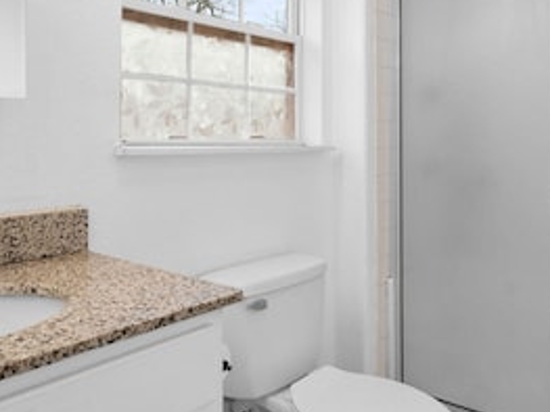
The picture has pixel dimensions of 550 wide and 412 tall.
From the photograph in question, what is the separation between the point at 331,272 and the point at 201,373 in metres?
1.29

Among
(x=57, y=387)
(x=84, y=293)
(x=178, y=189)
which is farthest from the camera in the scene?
(x=178, y=189)

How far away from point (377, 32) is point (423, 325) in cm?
115

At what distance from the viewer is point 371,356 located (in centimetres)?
228

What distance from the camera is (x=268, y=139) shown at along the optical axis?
83.3 inches

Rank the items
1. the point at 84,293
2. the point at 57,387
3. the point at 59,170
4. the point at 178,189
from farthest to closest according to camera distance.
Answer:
the point at 178,189
the point at 59,170
the point at 84,293
the point at 57,387

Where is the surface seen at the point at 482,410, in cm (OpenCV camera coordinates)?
(75, 72, 211)

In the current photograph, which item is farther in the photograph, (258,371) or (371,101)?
(371,101)

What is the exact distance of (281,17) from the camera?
7.07 ft

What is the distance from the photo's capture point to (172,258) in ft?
5.57

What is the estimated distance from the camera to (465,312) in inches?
82.9

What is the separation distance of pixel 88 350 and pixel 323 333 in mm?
1368

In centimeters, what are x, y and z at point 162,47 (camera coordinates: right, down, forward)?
(-35, -51, 173)

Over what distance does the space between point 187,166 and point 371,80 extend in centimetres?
85

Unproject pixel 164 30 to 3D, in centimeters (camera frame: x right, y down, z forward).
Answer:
(-35, -56, 173)

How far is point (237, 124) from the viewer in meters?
1.99

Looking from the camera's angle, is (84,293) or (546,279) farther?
(546,279)

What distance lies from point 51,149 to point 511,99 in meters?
1.48

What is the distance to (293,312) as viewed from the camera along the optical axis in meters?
1.85

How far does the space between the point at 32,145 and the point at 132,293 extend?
0.52m

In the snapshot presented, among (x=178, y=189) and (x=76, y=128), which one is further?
(x=178, y=189)

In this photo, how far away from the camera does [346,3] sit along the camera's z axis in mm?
2144

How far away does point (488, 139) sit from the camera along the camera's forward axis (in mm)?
1969
